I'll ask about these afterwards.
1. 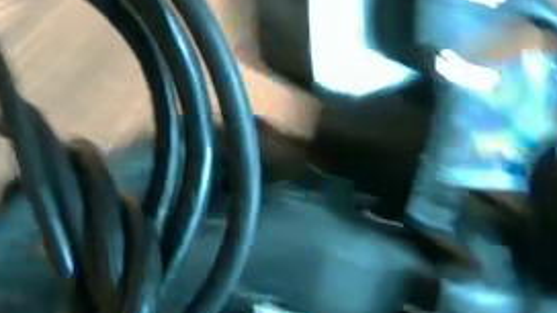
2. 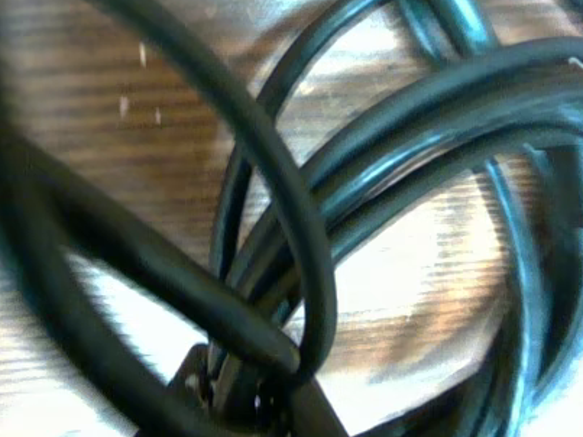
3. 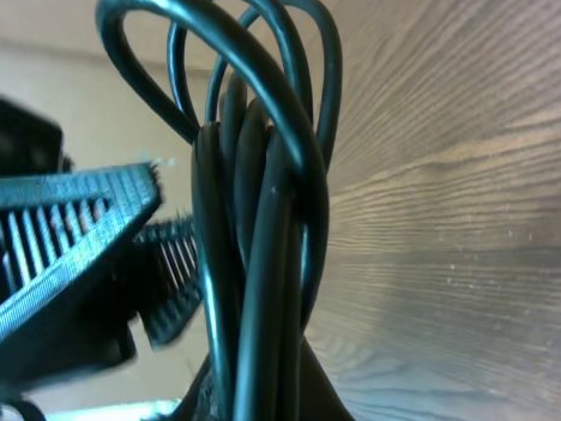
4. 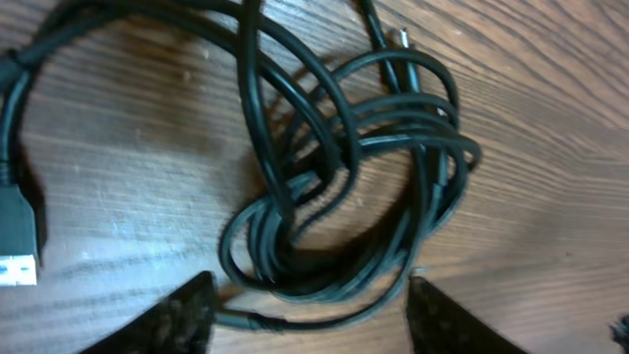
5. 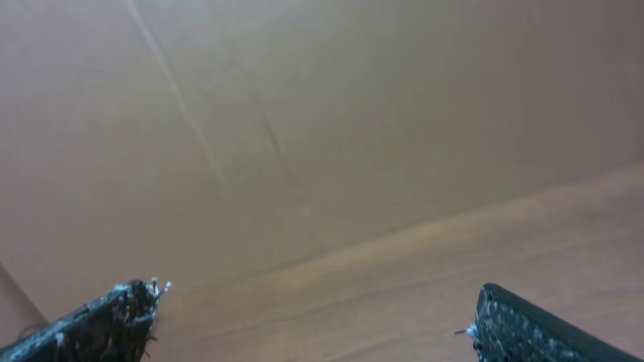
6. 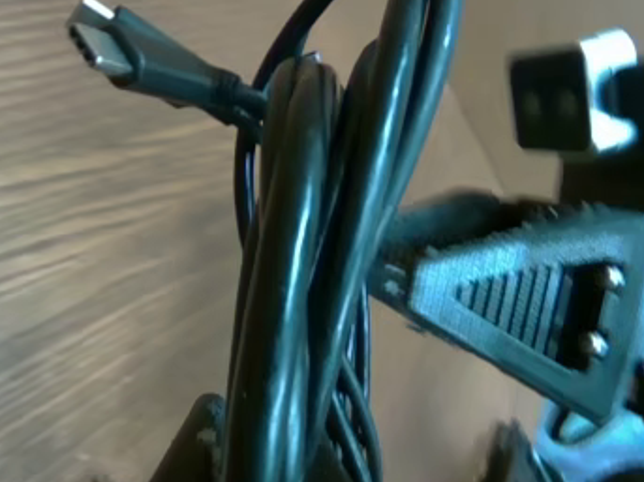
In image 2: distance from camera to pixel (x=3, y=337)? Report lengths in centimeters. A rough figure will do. About 11 centimetres
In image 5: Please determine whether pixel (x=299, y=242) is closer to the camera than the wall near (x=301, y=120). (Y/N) N
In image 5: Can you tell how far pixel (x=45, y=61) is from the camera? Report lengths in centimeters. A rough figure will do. About 62 centimetres
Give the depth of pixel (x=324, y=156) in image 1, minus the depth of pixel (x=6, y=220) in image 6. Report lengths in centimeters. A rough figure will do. -8 centimetres
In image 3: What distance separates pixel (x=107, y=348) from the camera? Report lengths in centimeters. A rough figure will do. About 17 centimetres
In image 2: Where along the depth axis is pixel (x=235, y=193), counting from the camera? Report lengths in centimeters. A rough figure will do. About 10 centimetres
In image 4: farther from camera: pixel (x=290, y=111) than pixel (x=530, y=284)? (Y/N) N
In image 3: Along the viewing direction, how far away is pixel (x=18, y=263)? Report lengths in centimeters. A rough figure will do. About 12 centimetres
